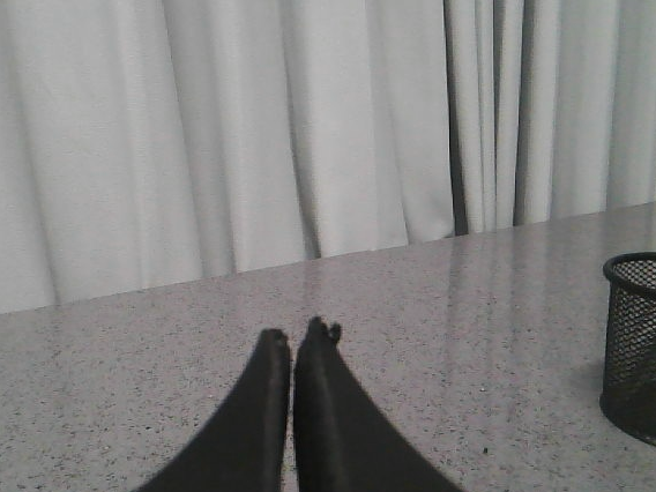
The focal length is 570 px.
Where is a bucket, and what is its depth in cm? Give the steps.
Pixel: (636, 341)
Edge pixels: (631, 253), (631, 434)
Apparent span = 434 − 253 = 181 px
Actual span ≈ 11.5 cm
Distance = focal length × actual span ÷ apparent span = 570 × 11.5 ÷ 181 = 36.2 cm
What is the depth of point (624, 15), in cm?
86.2
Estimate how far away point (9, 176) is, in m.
0.56
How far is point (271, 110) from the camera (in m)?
0.66
